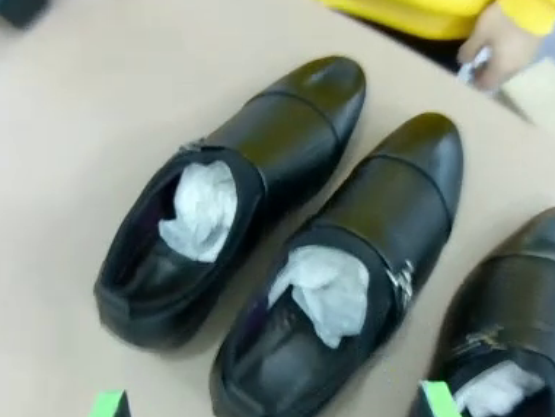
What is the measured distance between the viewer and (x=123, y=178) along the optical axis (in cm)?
41.0

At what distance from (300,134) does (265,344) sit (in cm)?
14.2

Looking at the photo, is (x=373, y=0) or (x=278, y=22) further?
(x=373, y=0)

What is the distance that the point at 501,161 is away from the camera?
1.349 ft

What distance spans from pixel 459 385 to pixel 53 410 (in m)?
0.281

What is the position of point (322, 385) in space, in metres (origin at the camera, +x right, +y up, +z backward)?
(0.025, -0.096, -0.277)

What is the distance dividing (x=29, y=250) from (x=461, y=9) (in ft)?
1.745

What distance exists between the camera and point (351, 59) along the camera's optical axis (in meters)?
0.450

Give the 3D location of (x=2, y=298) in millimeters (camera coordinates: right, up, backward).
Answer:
(-218, -68, -376)

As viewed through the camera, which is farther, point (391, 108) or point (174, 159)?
point (391, 108)

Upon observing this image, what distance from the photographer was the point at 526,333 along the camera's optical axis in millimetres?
277

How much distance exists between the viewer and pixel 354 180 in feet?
1.157

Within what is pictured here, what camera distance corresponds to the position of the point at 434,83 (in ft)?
1.442

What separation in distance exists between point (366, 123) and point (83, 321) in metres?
0.270

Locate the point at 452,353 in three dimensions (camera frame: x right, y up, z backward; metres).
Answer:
(0.104, -0.084, -0.293)

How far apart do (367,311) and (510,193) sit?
0.638 feet

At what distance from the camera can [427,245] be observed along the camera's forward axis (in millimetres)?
334

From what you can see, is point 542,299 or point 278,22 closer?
point 542,299

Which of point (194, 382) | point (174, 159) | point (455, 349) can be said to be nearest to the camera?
point (455, 349)

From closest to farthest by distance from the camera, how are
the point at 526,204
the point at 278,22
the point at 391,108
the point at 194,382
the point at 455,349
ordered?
the point at 455,349 → the point at 194,382 → the point at 526,204 → the point at 391,108 → the point at 278,22

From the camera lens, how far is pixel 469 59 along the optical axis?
64.3 cm

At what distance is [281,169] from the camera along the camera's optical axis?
0.338 metres

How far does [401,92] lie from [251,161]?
7.49 inches
